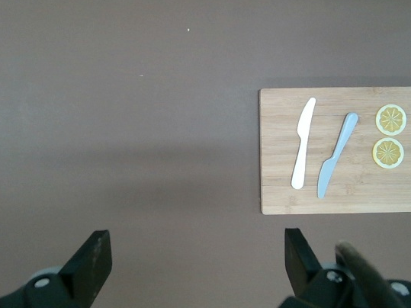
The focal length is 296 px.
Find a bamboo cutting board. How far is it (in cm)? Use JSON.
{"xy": [367, 197], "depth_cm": 55.5}
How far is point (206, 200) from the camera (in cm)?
56.8
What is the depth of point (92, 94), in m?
0.57
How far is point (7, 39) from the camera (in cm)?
57.4
